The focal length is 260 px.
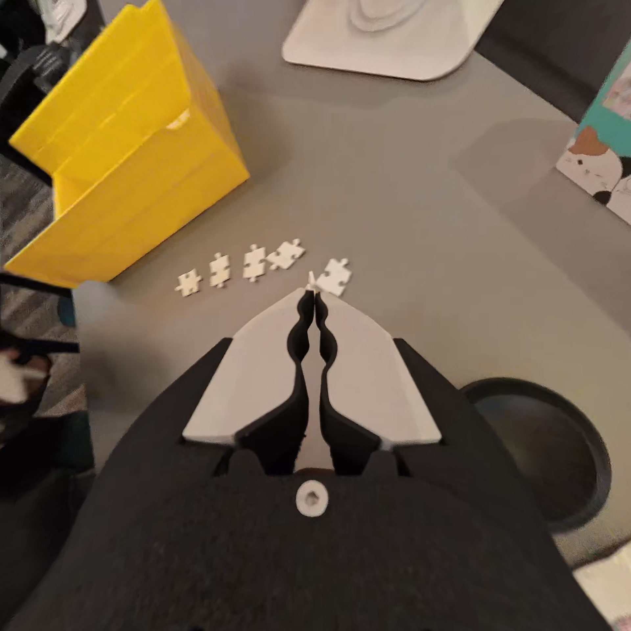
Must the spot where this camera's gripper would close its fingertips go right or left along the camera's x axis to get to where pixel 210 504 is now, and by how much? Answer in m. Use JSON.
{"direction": "left", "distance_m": 0.018}

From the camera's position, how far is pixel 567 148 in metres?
0.177

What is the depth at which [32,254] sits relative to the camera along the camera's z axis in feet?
0.942

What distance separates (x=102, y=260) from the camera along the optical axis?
33.9 cm

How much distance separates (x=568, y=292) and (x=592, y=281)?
0.049 feet

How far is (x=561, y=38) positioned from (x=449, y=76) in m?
0.080

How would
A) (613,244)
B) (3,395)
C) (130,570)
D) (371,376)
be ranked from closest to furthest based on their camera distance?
(130,570), (371,376), (613,244), (3,395)

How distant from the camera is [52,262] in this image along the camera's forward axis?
0.308 m

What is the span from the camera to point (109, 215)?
283 millimetres

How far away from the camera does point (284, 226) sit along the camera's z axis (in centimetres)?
28.1

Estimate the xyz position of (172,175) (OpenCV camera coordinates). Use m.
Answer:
(-0.146, -0.143, 0.270)

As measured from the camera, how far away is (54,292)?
4.365 ft

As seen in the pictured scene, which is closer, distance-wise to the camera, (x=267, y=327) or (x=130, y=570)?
(x=130, y=570)

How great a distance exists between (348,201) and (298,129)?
0.398ft

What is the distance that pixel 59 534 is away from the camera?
33.3 cm

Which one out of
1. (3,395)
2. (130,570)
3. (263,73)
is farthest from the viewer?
(263,73)

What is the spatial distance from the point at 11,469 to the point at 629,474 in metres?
0.686

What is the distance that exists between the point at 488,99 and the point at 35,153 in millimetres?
566

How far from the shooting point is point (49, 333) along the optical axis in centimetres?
174.6

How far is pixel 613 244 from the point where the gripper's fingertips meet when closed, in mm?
202

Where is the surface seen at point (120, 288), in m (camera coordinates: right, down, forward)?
(-0.272, -0.038, 0.370)

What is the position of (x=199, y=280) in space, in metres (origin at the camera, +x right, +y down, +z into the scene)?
(-0.138, -0.041, 0.314)

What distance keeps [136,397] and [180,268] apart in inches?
6.45

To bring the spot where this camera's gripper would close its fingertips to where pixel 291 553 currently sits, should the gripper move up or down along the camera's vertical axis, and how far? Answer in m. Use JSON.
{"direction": "down", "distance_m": 0.049}

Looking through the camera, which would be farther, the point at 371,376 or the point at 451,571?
the point at 371,376

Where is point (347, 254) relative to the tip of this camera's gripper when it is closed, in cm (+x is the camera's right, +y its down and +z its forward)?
(3.0, -4.7, 10.4)

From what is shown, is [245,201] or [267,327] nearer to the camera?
[267,327]
